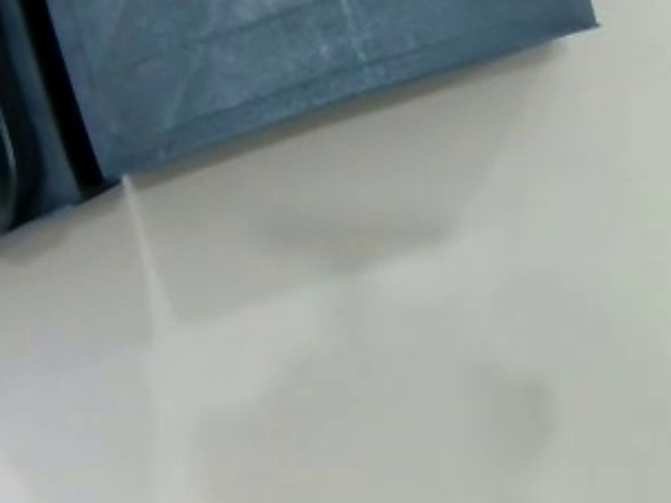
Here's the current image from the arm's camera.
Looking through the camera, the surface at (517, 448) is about 14 inches away.
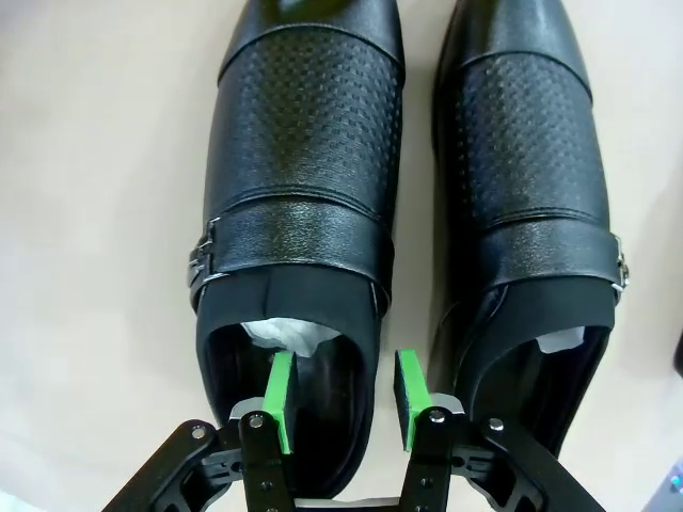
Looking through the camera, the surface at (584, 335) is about 6 inches away.
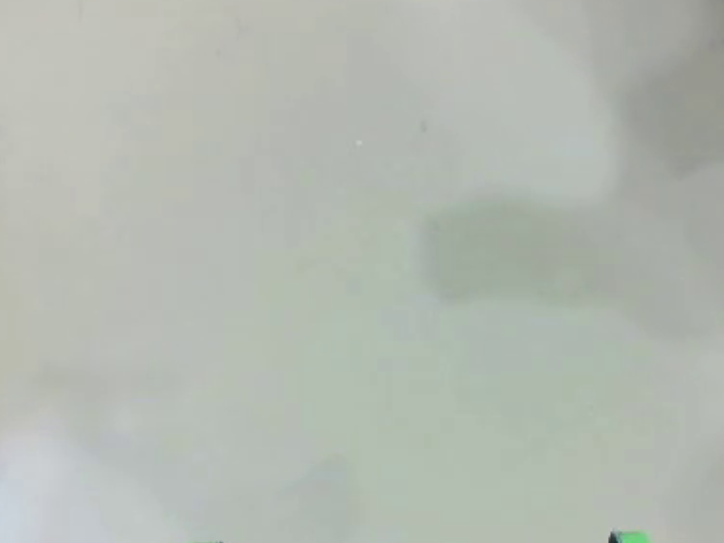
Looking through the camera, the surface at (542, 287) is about 10 inches away.
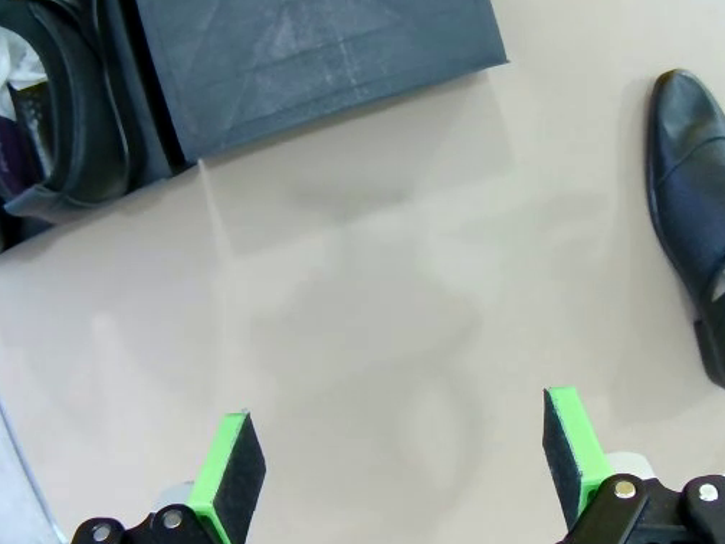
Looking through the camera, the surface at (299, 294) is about 15 inches away.
